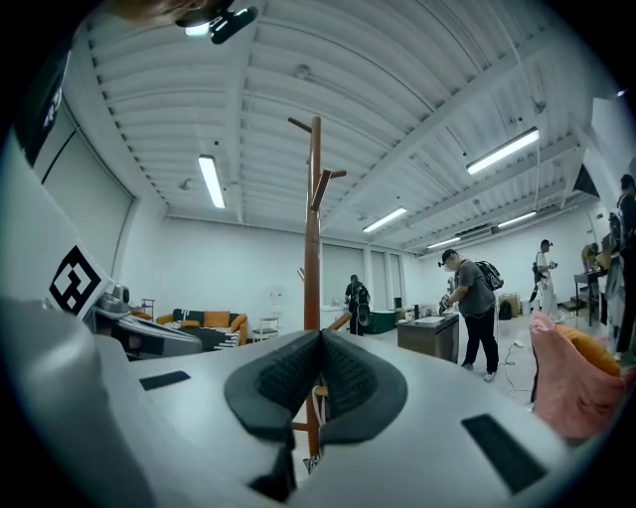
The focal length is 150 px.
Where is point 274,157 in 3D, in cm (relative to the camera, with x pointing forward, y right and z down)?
(231.0, -79.3, -172.1)

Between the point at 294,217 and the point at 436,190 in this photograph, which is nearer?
the point at 436,190

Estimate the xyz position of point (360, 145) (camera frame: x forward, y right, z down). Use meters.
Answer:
(2.076, 0.649, -1.780)

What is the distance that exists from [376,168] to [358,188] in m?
0.600

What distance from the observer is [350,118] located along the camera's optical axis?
1.641m

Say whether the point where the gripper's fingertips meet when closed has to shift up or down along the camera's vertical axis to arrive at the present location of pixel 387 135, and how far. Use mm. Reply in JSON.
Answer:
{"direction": "up", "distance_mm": 1897}

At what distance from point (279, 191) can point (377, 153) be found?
2209 millimetres

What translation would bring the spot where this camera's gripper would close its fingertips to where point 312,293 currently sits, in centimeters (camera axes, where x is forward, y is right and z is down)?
(20.4, -0.9, 2.7)

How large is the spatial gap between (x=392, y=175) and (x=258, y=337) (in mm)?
4636

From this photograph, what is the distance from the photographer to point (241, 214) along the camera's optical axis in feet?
12.312

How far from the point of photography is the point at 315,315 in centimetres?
30.0

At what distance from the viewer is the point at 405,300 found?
5.611m

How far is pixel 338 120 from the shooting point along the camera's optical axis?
1.678m

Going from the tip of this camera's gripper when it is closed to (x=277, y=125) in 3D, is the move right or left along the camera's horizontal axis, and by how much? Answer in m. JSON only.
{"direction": "left", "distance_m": 0.603}

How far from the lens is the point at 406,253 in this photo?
20.756 ft

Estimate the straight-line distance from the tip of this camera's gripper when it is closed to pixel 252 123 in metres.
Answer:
2.666

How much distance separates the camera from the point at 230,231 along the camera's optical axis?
13.345 feet

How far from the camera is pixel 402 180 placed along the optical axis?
2.778m

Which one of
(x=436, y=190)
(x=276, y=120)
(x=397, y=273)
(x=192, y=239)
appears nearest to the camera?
(x=276, y=120)

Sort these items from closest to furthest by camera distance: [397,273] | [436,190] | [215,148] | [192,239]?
[215,148]
[436,190]
[192,239]
[397,273]

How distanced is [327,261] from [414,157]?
4.016 metres

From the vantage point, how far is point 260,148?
209.6 cm

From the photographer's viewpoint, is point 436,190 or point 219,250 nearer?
point 436,190

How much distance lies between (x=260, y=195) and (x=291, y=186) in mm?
859

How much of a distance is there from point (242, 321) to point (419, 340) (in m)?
3.542

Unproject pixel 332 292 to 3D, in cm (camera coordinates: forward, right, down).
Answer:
(512.8, 43.0, 128.9)

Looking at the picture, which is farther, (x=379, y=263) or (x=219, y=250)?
(x=379, y=263)
